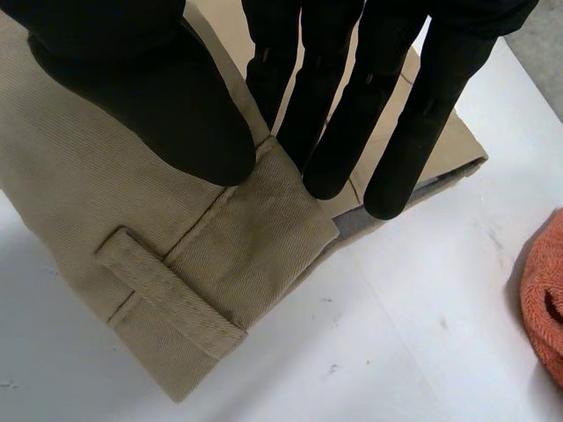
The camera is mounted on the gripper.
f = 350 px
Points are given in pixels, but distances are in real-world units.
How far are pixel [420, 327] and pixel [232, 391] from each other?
I get 128 millimeters.
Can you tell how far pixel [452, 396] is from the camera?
Its depth is about 209 millimeters.
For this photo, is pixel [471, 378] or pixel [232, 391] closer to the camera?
Pixel [232, 391] is closer to the camera.
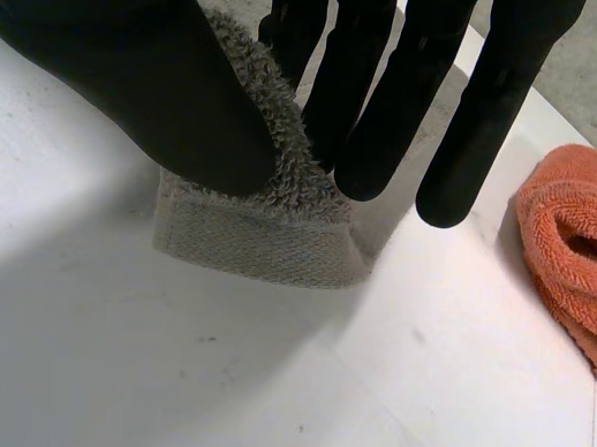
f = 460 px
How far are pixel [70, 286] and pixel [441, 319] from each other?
I get 154 millimeters.
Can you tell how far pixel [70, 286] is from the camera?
Its depth is about 128 millimeters.
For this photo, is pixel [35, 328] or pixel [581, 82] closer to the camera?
Pixel [35, 328] is closer to the camera.
